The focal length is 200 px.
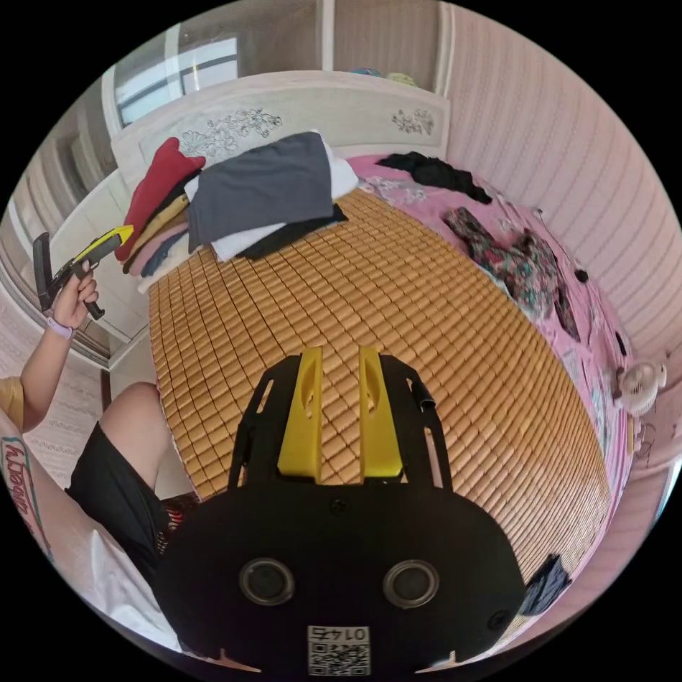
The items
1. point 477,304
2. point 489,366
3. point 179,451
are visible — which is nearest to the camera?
point 179,451

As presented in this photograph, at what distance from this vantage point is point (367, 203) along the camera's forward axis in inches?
22.57

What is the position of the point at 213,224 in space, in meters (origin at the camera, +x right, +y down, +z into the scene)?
(-0.239, -0.222, 0.299)

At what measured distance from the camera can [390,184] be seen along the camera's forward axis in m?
0.675

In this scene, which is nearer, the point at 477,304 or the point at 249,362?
the point at 249,362

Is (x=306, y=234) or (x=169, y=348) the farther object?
(x=306, y=234)

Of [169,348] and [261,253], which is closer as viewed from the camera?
[169,348]

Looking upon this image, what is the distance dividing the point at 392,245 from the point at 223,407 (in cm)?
50.3

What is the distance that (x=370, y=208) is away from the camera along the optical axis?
0.557m

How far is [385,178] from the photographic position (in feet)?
2.322

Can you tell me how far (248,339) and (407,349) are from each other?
0.282 meters

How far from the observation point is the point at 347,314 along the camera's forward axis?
367 millimetres

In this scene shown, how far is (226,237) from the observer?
330mm

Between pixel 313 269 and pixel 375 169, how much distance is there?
2.555ft

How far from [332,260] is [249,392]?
0.322 m

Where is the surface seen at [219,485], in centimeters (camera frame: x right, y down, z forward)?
(-18.8, 22.1, 22.8)

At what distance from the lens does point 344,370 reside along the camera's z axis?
319mm

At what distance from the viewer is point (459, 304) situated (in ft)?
1.278

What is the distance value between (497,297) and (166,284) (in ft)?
2.847

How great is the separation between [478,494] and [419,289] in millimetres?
403

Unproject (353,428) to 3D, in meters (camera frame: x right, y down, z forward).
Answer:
(0.019, 0.127, 0.276)

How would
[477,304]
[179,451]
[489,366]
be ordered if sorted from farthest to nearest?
[477,304] → [489,366] → [179,451]

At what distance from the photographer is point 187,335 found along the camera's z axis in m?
0.343
